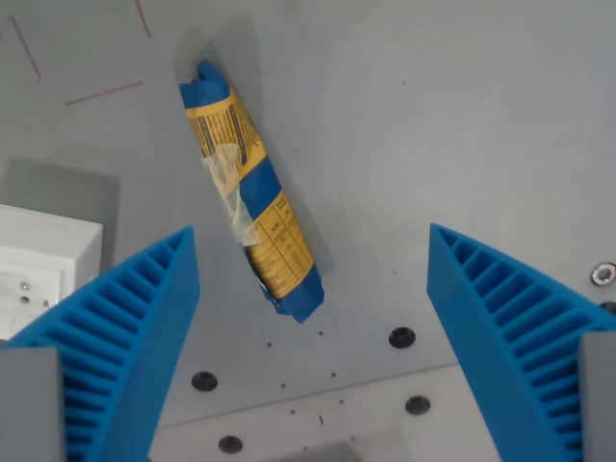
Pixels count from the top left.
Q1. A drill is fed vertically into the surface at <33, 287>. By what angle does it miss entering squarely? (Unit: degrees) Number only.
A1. 21

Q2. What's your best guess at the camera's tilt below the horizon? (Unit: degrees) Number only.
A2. 65

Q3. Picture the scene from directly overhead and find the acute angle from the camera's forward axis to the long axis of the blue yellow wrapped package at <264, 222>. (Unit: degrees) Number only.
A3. 18

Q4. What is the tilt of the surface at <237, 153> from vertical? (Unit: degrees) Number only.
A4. 41

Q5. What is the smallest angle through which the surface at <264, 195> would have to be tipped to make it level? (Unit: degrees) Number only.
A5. 50

